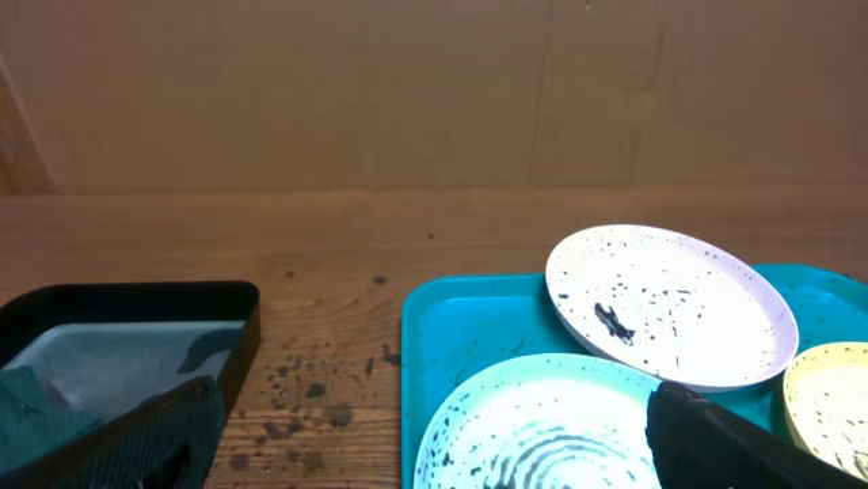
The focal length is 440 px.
Question: How far must I push the gripper forward so the fingertips line up with the white plate at pixel (709, 318) (millimetres)? Just the number.
Answer: 221

Question: How far ahead along the tool axis is the tray at pixel (480, 319) from the TCP (millimetres)? Just the number.
Answer: 232

Question: what sideways move puts the gripper in line with the white plate at pixel (709, 318) (millimetres)? Just the number. Count right as positive.
Answer: +222

